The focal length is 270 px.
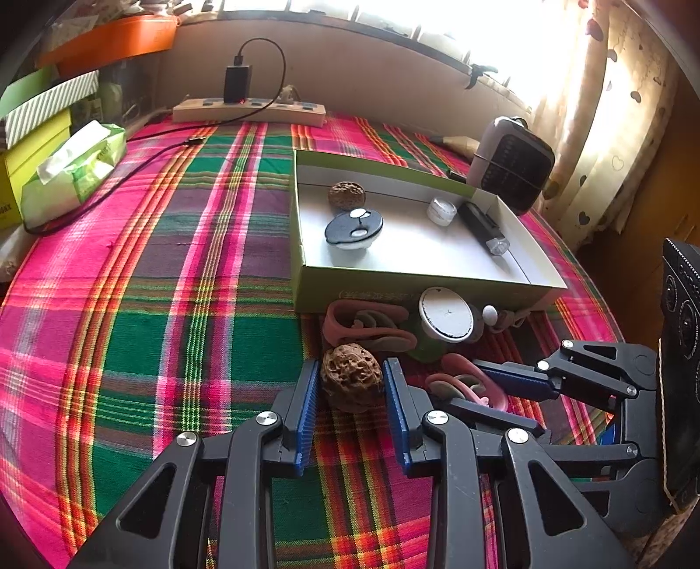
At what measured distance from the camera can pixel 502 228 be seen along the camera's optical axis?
27.2 centimetres

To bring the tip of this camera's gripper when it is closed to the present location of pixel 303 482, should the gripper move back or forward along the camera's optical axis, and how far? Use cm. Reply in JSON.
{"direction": "back", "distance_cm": 3.5}

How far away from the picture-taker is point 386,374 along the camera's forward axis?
0.350ft

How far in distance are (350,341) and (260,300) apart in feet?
0.18

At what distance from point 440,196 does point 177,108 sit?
0.41 meters

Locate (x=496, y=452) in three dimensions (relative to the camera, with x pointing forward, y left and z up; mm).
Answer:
(63, -44, -46)

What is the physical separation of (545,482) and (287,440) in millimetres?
77

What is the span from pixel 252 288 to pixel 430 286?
10.1cm

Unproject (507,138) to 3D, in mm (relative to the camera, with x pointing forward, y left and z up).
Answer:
(263, -207, 209)

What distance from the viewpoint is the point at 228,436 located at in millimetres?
71

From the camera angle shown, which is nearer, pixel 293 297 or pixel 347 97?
pixel 293 297

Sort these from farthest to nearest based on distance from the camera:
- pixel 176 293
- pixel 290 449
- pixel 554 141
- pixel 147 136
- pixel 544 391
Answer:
1. pixel 554 141
2. pixel 147 136
3. pixel 176 293
4. pixel 544 391
5. pixel 290 449

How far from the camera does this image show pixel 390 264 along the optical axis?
19.1 cm

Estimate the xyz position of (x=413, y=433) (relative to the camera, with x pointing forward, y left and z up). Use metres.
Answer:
(0.072, -0.019, -0.040)

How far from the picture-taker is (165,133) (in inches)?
10.44

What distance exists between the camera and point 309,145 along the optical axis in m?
0.30

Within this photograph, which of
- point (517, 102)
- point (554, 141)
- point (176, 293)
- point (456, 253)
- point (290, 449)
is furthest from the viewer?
point (517, 102)

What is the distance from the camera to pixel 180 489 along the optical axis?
0.04 m

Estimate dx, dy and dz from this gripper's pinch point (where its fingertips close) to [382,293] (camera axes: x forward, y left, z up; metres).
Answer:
(0.010, -0.017, 0.037)

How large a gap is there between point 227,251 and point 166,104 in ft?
1.71

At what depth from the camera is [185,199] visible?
18.3cm

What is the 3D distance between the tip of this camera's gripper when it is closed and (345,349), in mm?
19

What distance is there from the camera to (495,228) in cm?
24.2

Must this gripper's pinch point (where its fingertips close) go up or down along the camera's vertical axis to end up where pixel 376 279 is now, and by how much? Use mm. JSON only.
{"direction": "up", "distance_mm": 44}

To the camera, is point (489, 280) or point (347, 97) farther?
point (347, 97)

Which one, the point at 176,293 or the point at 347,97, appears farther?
the point at 347,97

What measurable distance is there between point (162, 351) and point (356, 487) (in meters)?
0.11
